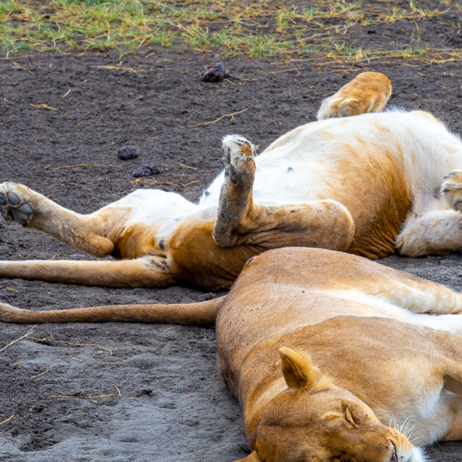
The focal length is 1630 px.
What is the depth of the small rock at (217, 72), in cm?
1665.6
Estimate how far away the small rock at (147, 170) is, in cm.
1357.8
